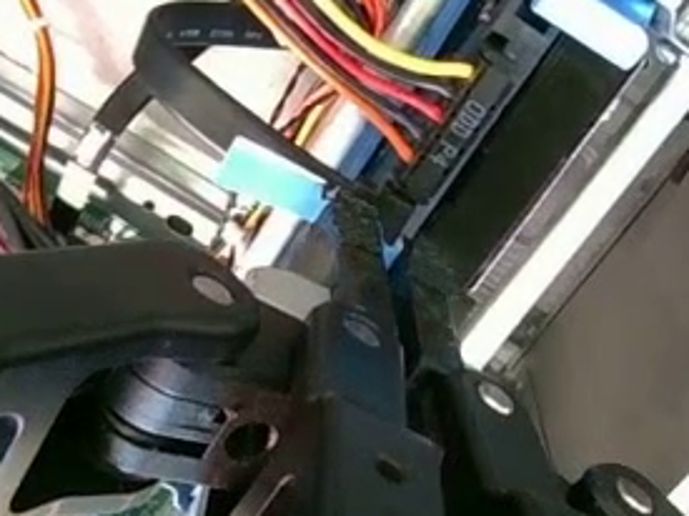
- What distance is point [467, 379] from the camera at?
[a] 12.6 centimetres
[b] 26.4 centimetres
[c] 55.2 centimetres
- [a] 12.6 centimetres
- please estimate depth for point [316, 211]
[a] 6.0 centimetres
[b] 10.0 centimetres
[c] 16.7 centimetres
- [c] 16.7 centimetres
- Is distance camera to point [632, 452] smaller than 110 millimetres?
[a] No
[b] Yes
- [a] No
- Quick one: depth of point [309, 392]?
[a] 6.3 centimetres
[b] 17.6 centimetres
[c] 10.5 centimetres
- [c] 10.5 centimetres
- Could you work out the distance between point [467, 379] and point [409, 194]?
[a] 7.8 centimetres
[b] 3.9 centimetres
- [b] 3.9 centimetres
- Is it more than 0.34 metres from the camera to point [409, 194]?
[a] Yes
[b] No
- [b] No
